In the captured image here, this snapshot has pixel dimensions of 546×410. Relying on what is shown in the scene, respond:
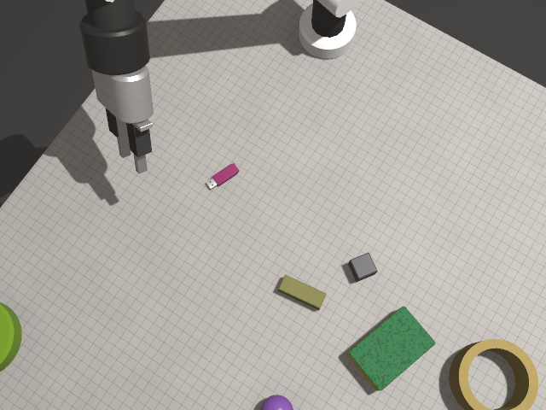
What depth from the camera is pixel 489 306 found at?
872mm

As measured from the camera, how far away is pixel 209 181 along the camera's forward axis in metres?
0.92

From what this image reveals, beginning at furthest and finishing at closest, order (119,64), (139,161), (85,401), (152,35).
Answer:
(152,35), (85,401), (139,161), (119,64)

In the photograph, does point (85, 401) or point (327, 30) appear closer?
point (85, 401)

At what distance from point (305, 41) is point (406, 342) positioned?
0.46m

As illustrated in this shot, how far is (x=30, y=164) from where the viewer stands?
1743mm

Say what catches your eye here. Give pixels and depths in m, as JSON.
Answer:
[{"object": "block", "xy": [302, 292], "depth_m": 0.859}]

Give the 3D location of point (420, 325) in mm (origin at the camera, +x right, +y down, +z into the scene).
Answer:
(192, 158, 833)

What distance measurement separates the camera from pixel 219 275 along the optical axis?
88.6 centimetres

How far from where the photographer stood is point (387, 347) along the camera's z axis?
0.83m

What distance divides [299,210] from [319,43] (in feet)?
0.82

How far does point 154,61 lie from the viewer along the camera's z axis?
3.214 ft

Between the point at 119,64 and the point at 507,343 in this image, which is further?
the point at 507,343

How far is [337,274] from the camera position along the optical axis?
2.906ft

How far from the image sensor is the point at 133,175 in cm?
92.8

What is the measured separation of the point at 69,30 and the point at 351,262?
1350 mm

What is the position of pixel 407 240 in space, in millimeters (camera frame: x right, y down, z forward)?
(189, 50, 899)

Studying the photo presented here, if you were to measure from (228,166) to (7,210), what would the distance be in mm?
323
